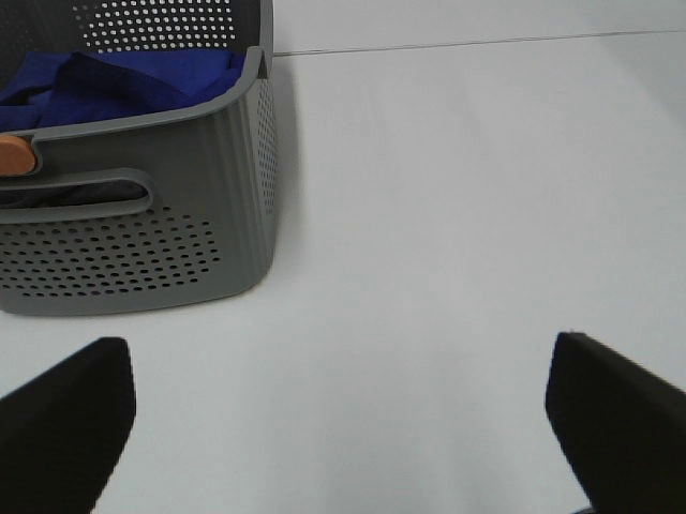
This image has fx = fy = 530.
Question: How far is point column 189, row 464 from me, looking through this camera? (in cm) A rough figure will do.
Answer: About 35 centimeters.

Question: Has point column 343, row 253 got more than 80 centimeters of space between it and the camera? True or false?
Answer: false

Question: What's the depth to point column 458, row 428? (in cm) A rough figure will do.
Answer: Point column 458, row 428 sits about 36 centimeters away.

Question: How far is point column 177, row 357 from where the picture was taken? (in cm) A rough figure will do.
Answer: It's 40 centimeters away.

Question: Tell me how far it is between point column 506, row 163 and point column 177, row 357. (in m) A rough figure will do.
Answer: 0.37 meters

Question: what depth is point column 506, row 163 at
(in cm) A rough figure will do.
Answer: Looks like 55 centimeters.

